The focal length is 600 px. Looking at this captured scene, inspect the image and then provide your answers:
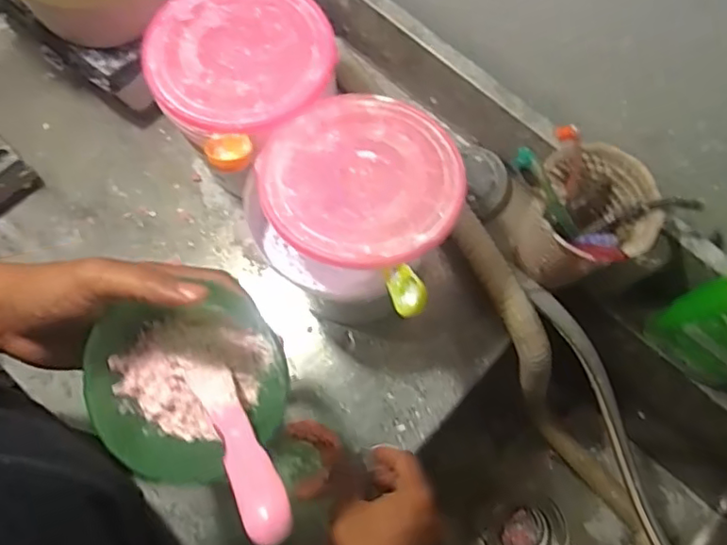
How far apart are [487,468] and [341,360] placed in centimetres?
36.3

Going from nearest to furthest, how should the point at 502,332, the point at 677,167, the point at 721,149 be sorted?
the point at 721,149
the point at 677,167
the point at 502,332

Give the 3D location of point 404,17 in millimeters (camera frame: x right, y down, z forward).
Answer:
(40, -249, 581)

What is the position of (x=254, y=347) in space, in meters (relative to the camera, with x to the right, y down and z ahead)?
(-0.075, 0.052, 0.415)

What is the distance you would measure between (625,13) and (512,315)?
0.27 metres

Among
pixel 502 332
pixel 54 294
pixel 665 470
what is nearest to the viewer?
pixel 54 294

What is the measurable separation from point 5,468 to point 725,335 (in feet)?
1.71

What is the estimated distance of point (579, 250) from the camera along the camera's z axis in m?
0.47

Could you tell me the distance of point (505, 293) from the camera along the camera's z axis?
0.56 meters

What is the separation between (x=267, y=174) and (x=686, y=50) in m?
0.33

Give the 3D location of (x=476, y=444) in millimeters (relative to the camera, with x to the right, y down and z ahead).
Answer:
(162, 245, 846)

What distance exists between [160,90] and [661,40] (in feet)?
1.29

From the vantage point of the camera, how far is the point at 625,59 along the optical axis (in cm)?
46.9

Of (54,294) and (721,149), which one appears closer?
(54,294)

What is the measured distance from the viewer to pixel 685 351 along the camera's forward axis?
54.0 cm

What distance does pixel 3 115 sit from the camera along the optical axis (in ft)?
2.18

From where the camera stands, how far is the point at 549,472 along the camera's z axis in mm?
822

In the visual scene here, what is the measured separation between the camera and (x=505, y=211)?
62.4cm

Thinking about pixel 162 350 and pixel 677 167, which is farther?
pixel 677 167

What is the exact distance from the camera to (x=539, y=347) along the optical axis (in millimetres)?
576

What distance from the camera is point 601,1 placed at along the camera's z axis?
0.45 meters

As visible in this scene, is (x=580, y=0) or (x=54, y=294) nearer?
(x=54, y=294)

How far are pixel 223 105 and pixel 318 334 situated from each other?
0.24 m
